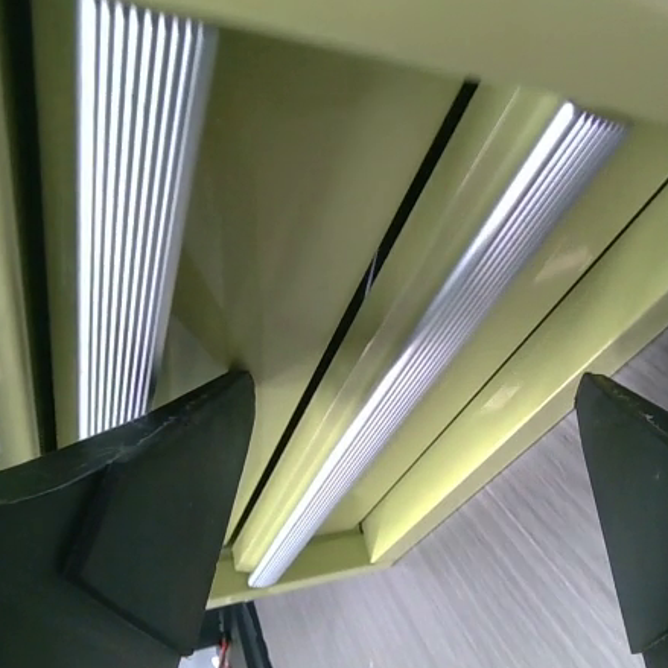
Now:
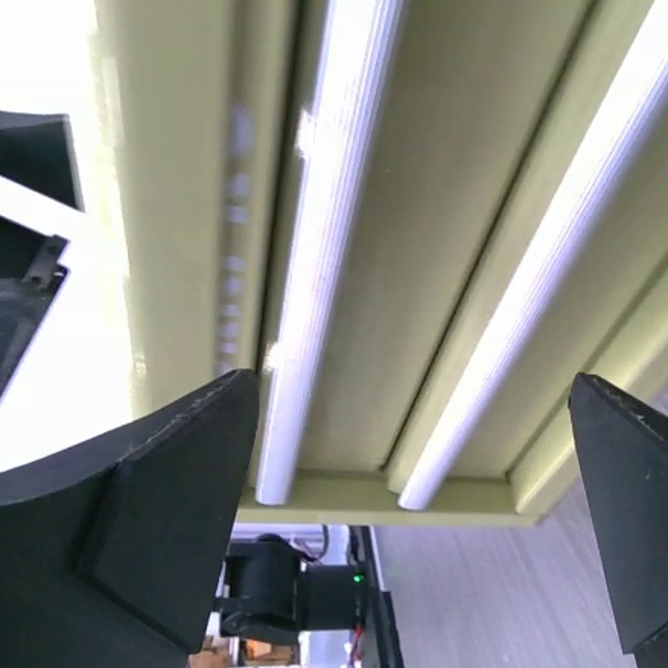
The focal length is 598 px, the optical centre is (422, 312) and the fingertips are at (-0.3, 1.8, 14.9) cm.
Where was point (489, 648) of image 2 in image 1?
[355, 654]
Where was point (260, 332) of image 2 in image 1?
[46, 439]
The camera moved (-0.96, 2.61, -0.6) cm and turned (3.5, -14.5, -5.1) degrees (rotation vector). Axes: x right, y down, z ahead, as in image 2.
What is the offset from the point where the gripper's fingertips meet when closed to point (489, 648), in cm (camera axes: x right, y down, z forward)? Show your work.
Match in image 1: (355, 654)
Lens distortion: small
Corrected for the turn = (355, 654) rotated by (-3.5, 14.5, 5.1) degrees = (474, 702)
Disparity in y = 702 - 648 = 54 px
Pixels from centre = 702 - 312 = 390 px
Depth = (focal length · move down - pixels from centre · move ahead) / disparity = (598 · 2.61 - 390 · (-0.6)) / 54 = (1560.78 - (-234)) / 54 = 1794.78 / 54 = 33.2 cm
Right of the camera ≈ 3.7 cm
Down from the camera ≈ 18.9 cm
Offset = (right, down, depth) - fingertips = (3.7, 18.9, 33.2) - (-0.3, 1.8, 14.9) = (4.0, 17.1, 18.3) cm
If I closed now, would that point be between the fingertips? no
